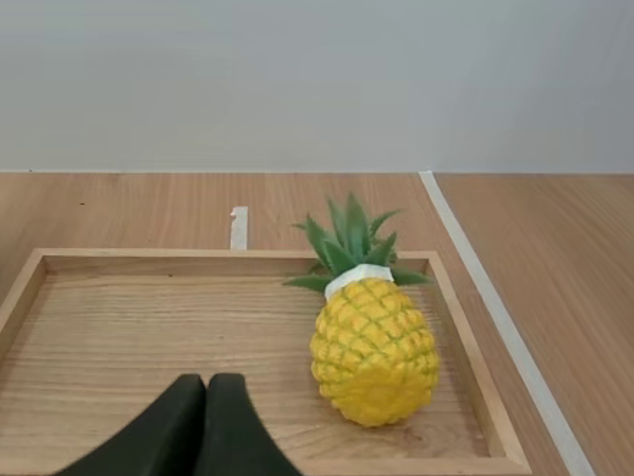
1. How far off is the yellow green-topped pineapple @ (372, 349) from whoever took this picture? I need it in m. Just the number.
0.242
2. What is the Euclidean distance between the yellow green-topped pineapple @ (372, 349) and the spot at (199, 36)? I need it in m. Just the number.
0.299
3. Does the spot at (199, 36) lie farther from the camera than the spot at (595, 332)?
yes
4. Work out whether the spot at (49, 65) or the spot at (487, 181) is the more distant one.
spot at (487, 181)
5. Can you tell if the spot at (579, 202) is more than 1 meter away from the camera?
no
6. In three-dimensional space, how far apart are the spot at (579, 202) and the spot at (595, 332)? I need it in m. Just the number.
0.168
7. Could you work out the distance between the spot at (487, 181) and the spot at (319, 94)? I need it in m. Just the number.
0.170
